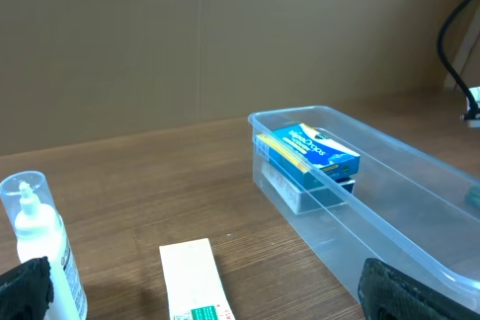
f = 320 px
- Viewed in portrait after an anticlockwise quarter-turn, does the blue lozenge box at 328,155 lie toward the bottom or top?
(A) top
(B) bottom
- (A)
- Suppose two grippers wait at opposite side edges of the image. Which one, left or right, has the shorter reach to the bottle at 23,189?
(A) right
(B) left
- (B)
